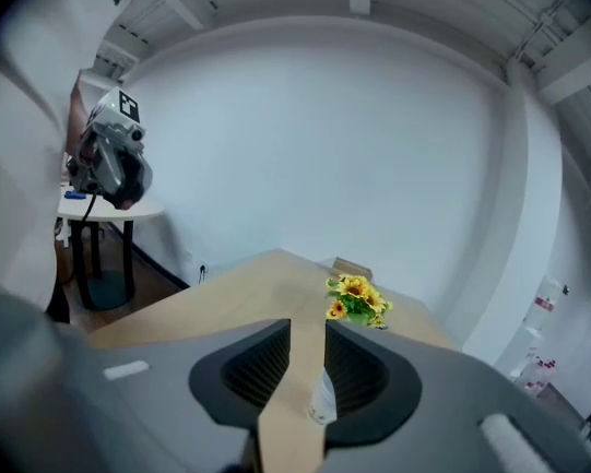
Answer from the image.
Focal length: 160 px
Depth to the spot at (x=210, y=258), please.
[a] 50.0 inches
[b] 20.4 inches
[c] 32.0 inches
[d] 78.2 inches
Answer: a
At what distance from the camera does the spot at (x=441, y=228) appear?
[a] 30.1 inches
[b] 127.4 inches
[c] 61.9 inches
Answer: a
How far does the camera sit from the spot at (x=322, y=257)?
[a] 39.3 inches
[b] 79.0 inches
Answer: a
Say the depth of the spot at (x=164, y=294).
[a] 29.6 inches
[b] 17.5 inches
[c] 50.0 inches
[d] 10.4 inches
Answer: c
